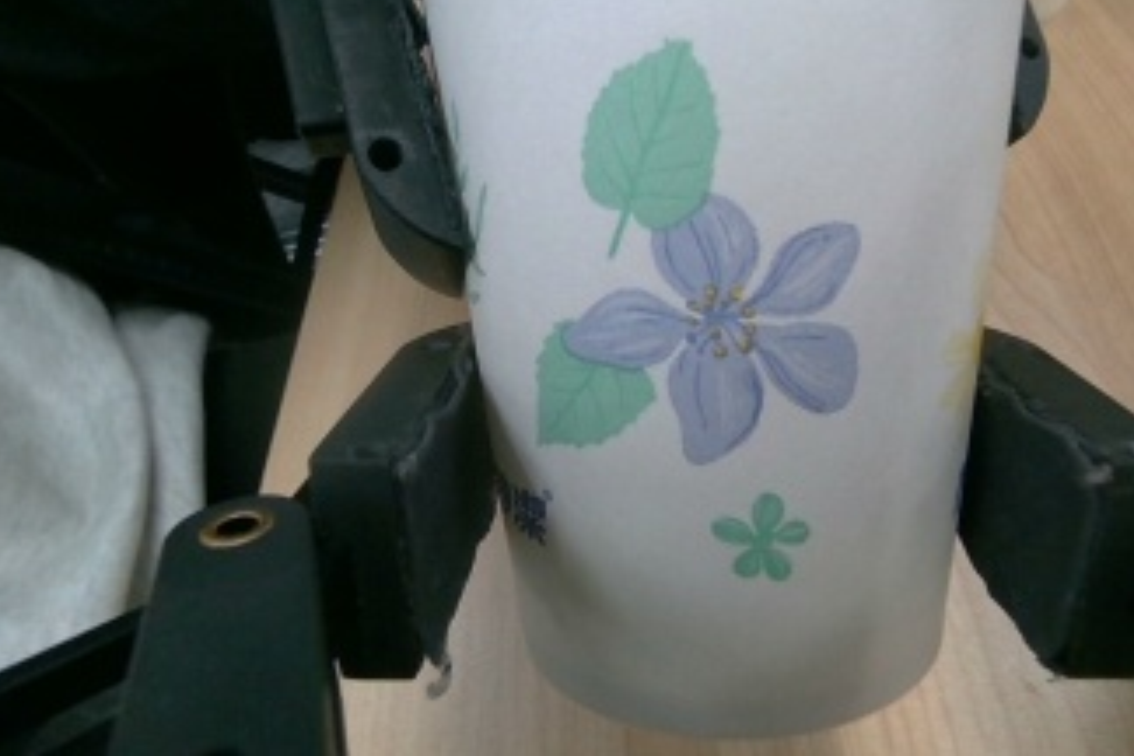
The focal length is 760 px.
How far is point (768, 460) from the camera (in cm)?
6.9
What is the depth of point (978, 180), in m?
0.068
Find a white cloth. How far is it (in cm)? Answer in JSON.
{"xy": [54, 386], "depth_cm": 27.3}
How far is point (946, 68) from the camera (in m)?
0.062
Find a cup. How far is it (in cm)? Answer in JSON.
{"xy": [726, 78], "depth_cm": 5.8}
